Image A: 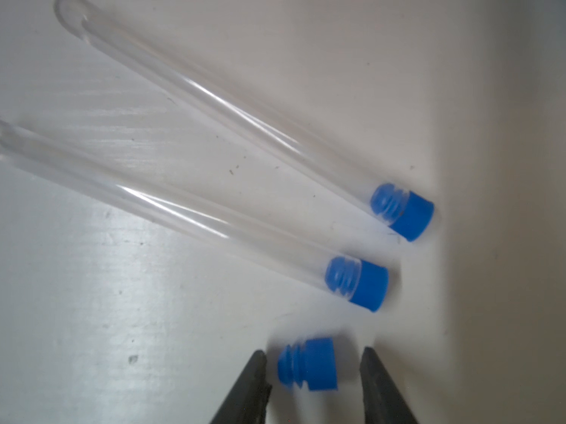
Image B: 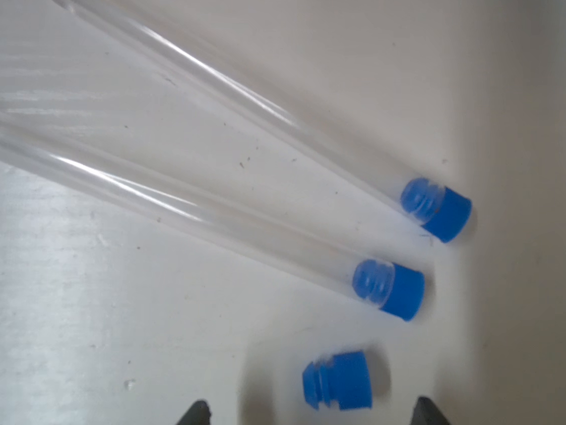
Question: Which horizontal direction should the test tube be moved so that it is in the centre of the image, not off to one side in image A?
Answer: Left

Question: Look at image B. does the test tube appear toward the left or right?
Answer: Left

